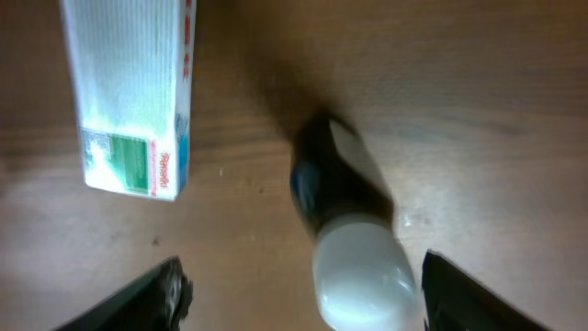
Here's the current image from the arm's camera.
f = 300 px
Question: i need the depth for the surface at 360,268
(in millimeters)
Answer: 85 millimeters

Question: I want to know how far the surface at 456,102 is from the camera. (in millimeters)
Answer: 169 millimeters

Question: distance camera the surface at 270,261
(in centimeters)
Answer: 22.6 centimeters

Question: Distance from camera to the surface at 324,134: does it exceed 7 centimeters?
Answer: yes

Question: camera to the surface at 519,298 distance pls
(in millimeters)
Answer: 236 millimeters

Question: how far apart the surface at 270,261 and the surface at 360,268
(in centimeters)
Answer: 15.1 centimeters

